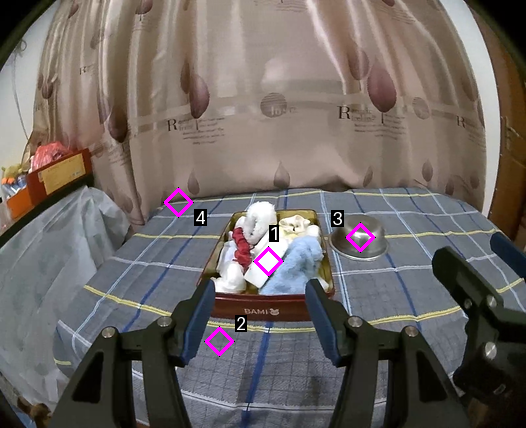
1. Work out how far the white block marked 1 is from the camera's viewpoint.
It's about 245mm away.
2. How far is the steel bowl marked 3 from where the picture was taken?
That's 332mm.
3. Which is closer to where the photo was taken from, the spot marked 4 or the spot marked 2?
The spot marked 2.
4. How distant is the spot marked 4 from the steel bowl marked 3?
About 597mm, straight-line.
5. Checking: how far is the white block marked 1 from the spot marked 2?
About 119mm, straight-line.
